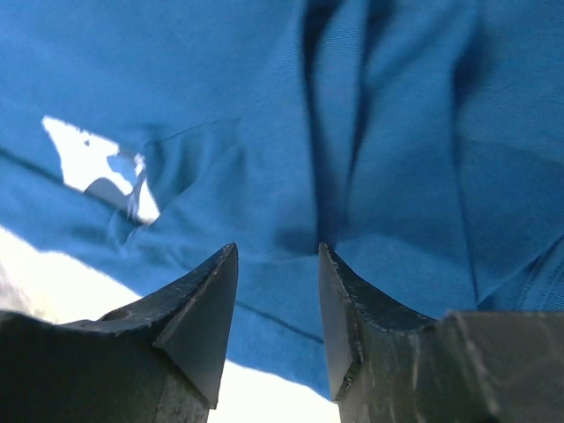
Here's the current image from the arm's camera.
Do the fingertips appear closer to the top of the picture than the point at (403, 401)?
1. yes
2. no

1

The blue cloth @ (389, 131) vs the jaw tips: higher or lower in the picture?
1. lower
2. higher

2

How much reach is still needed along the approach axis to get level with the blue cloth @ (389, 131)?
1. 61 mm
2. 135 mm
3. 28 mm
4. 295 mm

3

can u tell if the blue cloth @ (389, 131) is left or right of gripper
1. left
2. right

2

